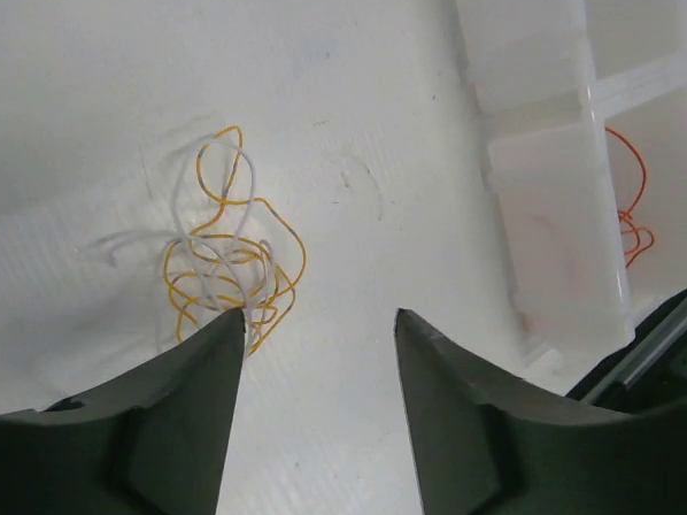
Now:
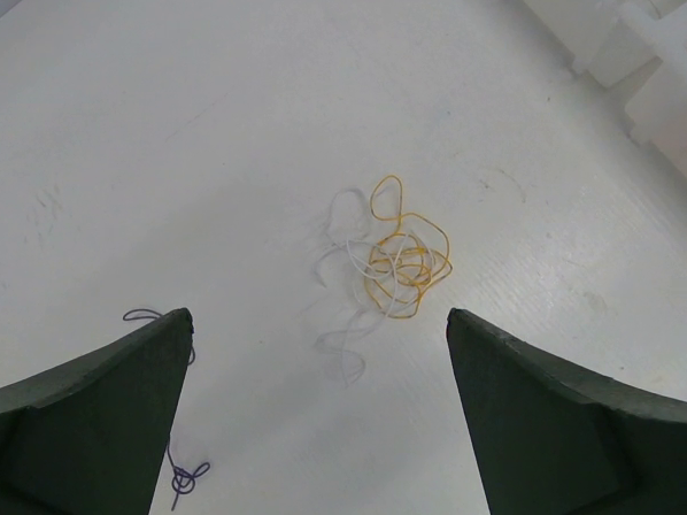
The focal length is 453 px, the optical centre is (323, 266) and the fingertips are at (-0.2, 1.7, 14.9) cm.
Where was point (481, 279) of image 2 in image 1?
[311, 312]
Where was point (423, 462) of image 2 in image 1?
out of view
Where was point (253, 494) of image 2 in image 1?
out of view
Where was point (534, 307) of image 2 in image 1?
[358, 360]
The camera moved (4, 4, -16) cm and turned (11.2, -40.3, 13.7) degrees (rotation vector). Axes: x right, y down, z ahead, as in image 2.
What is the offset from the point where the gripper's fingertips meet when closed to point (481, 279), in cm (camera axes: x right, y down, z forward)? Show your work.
Match in image 1: (311, 312)
Lens distortion: small
With the camera's turn undone = (311, 312) rotated by (-11.2, 40.3, -13.7) degrees = (725, 390)
Parallax in x = 725 − 481 = 244 px
Pixels from centre = 725 − 323 = 402 px
Depth = (focal length × move right − pixels from centre × move ahead) / parallax = (453 × 4 − 402 × (-16)) / 244 = (1812 − (-6432)) / 244 = 8244 / 244 = 33.8 cm
Right of the camera = (x − centre x) × depth / focal length = (481 − 323) × 33.8 / 453 = 11.8 cm
Down from the camera = (y − centre y) × depth / focal length = (279 − 266) × 33.8 / 453 = 1.0 cm
From the fingertips = (right, down, depth) − fingertips = (11.8, 1.0, 33.8) − (-0.2, 1.7, 14.9) = (12.0, -0.7, 18.9) cm
Between the fingers? no
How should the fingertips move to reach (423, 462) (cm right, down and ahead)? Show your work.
Match in image 1: out of view, so can't triangulate
Depth ≈ 32.5 cm
Right of the camera = (x − centre x) × depth / focal length = (423 − 323) × 32.5 / 453 = 7.2 cm
Down from the camera = (y − centre y) × depth / focal length = (462 − 266) × 32.5 / 453 = 14.1 cm
From the fingertips = (right, down, depth) − fingertips = (7.2, 14.1, 32.5) − (-0.2, 1.7, 14.9) = (7.4, 12.4, 17.6) cm
Between the fingers? no
